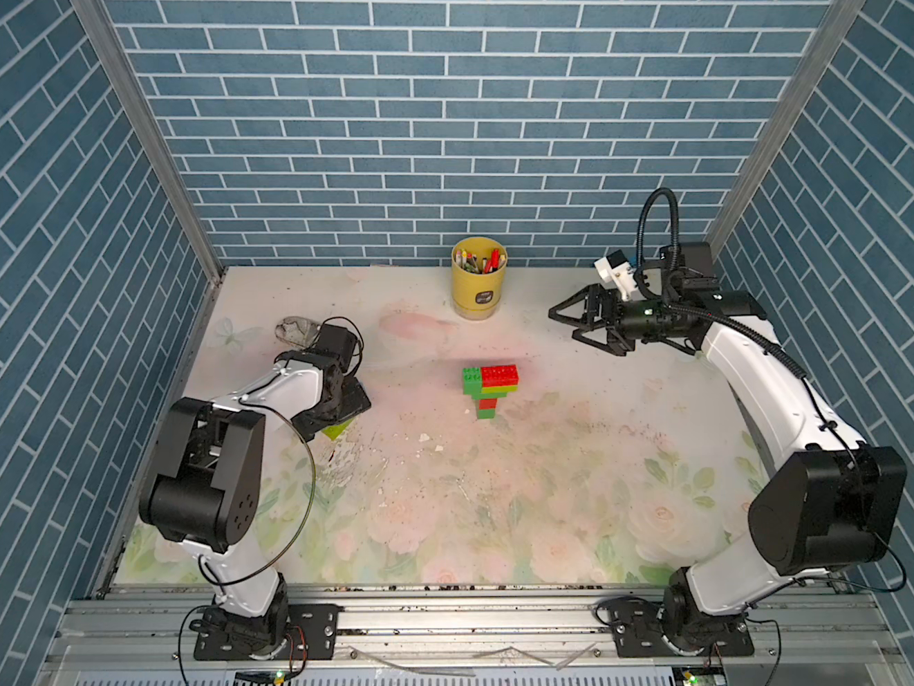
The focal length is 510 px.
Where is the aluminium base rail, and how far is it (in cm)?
(95, 630), 76.5 cm
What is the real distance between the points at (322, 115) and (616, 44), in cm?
54.1
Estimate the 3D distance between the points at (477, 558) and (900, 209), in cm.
81.7
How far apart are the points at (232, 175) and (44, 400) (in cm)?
55.4
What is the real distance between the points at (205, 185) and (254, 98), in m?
0.25
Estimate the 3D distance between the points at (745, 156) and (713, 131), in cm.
10.4
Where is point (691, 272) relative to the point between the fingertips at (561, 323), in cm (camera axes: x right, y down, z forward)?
13.6, -6.9, -14.4
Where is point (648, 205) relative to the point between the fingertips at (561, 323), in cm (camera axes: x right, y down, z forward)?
11.3, -17.3, -6.4
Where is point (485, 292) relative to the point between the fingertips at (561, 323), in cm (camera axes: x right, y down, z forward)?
-9.9, -6.0, 24.5
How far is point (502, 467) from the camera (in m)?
0.93
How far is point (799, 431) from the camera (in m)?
0.47
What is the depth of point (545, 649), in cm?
74.5
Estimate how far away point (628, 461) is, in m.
0.93
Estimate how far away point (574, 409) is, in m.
0.99
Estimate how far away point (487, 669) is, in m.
0.73
